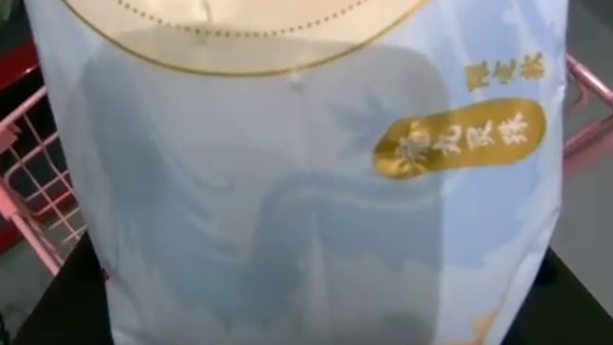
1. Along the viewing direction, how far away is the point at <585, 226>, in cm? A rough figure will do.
129cm
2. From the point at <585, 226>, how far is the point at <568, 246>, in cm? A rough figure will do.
7cm
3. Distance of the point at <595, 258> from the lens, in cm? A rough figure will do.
128cm
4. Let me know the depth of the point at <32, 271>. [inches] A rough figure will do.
41in
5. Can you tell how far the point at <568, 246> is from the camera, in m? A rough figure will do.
1.27m
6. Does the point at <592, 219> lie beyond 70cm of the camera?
yes
